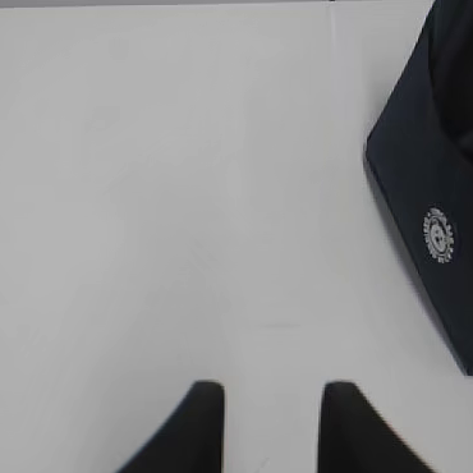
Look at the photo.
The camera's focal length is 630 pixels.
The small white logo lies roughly 286 millimeters from the fingertips.
